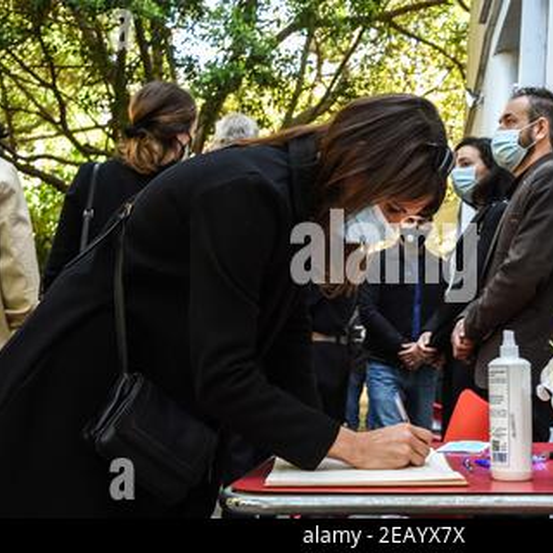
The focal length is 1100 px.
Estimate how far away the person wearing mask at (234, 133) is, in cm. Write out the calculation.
Opposite edges: (209, 145), (259, 130)
Actual size ≈ 23.7 cm
Size in the image = sqrt((259 - 209)^2 + (145 - 130)^2) = 52 px
Depth = focal length * actual size / size in the image = 1100 * 23.7 / 52 = 501.3 cm
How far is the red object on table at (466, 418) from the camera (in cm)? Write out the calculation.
Opposite edges: (466, 388), (466, 440)
Actual size ≈ 14.9 cm
Size in the image = 440 - 388 = 52 px
Depth = focal length * actual size / size in the image = 1100 * 14.9 / 52 = 315.2 cm
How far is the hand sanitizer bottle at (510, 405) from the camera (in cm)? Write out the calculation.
Opposite edges: (510, 329), (510, 480)
Actual size ≈ 28.9 cm
Size in the image = 480 - 329 = 151 px
Depth = focal length * actual size / size in the image = 1100 * 28.9 / 151 = 210.5 cm
